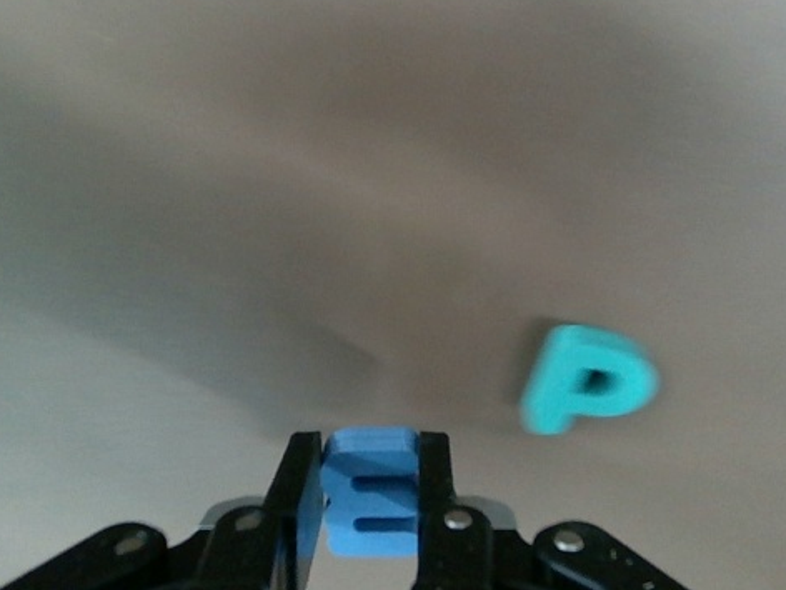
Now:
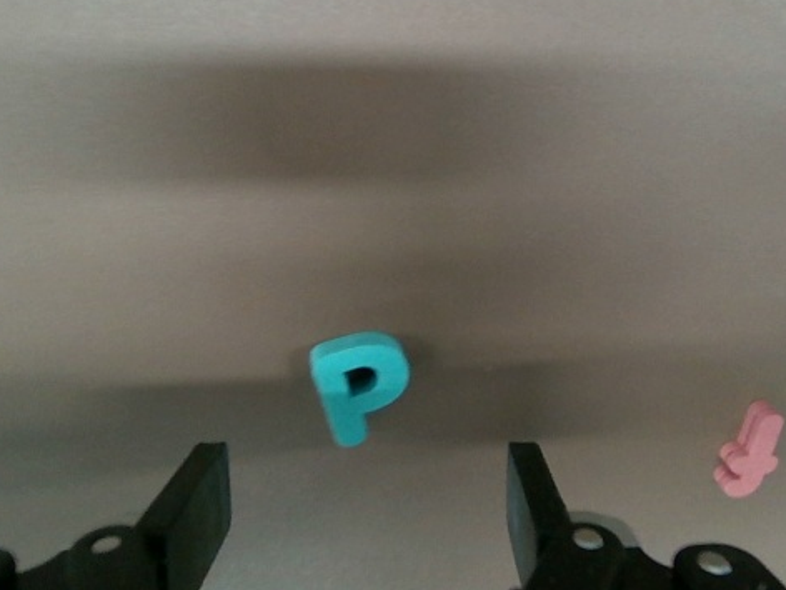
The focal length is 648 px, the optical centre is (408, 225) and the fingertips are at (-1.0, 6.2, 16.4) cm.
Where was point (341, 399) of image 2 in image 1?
[562, 388]
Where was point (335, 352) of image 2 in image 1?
[588, 344]
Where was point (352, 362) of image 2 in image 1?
[599, 363]
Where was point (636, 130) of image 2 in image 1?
out of view
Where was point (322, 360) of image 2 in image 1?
[568, 344]
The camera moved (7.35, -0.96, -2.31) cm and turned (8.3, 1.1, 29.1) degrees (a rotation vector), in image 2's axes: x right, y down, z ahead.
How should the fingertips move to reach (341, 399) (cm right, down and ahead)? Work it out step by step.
Same point in image 1: (562, 388)
Lens distortion: small
With the camera's turn undone = (562, 388) rotated by (-8.3, -1.1, -29.1) degrees = (640, 389)
Disparity in x = 640 − 341 = 299 px
Pixels from centre = 640 − 408 = 232 px
Depth = (focal length × move right − pixels from centre × move ahead) ÷ disparity = (648 × 7.35 − 232 × (-2.31)) ÷ 299 = (4762.8 − (-535.92)) ÷ 299 = 5298.72 ÷ 299 = 17.7 cm
Right of the camera = (x − centre x) × depth ÷ focal length = (341 − 408) × 17.7 ÷ 648 = -1.8 cm
Down from the camera = (y − centre y) × depth ÷ focal length = (399 − 225) × 17.7 ÷ 648 = 4.8 cm
From the fingertips = (right, down, depth) − fingertips = (-1.8, 4.8, 17.7) − (-1.0, 6.2, 16.4) = (-0.8, -1.4, 1.3) cm
Would the fingertips close on that exact spot? maybe
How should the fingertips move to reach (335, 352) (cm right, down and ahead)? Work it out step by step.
Same point in image 1: (588, 344)
Lens distortion: small
With the camera's turn undone = (588, 344) rotated by (-8.3, -1.1, -29.1) degrees = (639, 336)
Disparity in x = 639 − 335 = 304 px
Pixels from centre = 639 − 408 = 231 px
Depth = (focal length × move right − pixels from centre × move ahead) ÷ disparity = (648 × 7.35 − 231 × (-2.31)) ÷ 304 = (4762.8 − (-533.61)) ÷ 304 = 5296.41 ÷ 304 = 17.4 cm
Right of the camera = (x − centre x) × depth ÷ focal length = (335 − 408) × 17.4 ÷ 648 = -2.0 cm
Down from the camera = (y − centre y) × depth ÷ focal length = (352 − 225) × 17.4 ÷ 648 = 3.4 cm
From the fingertips = (right, down, depth) − fingertips = (-2.0, 3.4, 17.4) − (-1.0, 6.2, 16.4) = (-1.0, -2.8, 1.0) cm
Would the fingertips close on that exact spot? no
